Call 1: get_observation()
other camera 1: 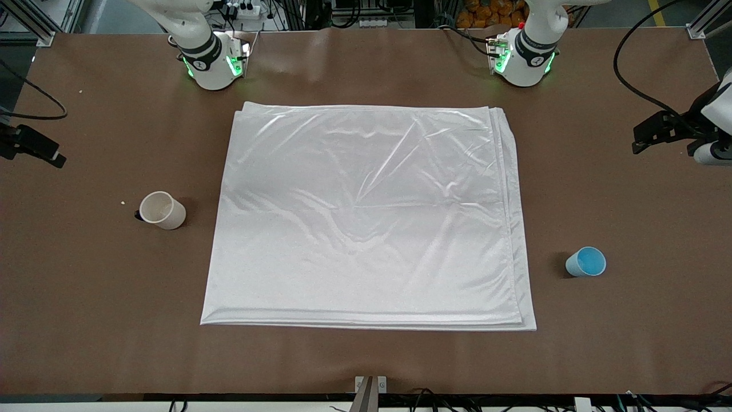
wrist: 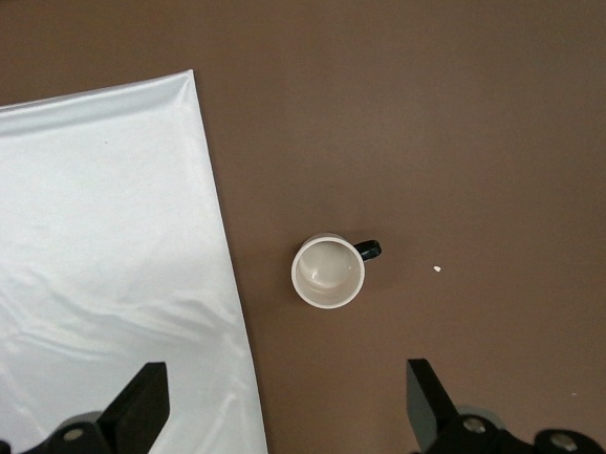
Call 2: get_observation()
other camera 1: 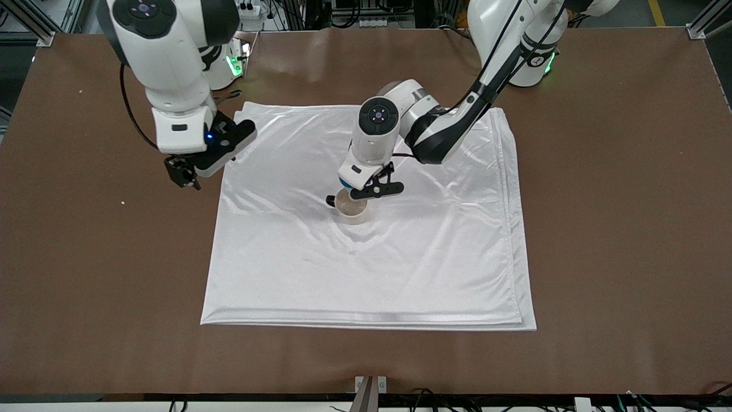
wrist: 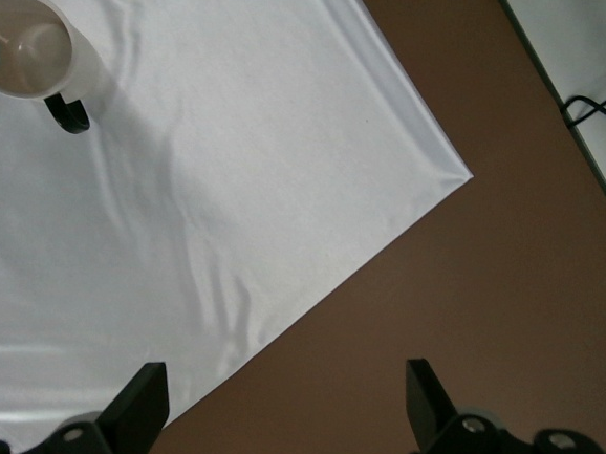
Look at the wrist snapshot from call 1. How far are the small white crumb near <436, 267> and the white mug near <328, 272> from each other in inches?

Somewhere around 6.4 inches.

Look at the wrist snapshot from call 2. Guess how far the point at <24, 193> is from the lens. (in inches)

18.1 inches, roughly.

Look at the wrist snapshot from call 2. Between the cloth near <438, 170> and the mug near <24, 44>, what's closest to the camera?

The mug, by the look of it.

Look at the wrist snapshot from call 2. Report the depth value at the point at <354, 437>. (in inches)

Approximately 23.1 inches.

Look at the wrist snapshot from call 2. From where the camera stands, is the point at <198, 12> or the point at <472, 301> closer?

That's the point at <198, 12>.

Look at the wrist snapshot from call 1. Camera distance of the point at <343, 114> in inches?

Maybe 23.2 inches.

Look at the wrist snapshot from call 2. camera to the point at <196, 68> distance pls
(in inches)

Around 18.5 inches.

